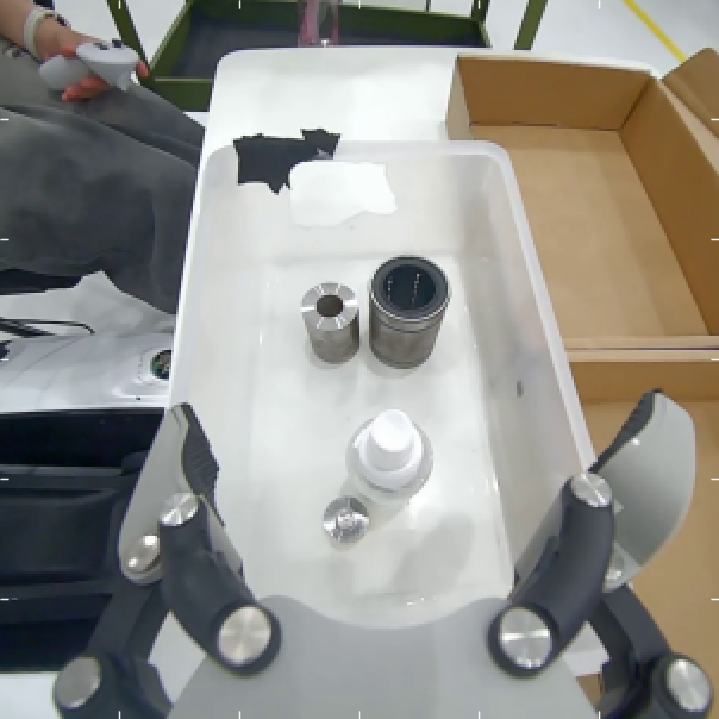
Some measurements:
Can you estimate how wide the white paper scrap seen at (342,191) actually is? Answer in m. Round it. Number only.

0.04

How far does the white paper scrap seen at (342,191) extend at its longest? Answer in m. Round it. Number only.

0.07

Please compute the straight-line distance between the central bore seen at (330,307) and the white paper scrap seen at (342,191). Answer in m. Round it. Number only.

0.09

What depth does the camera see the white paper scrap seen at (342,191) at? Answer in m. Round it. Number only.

0.26

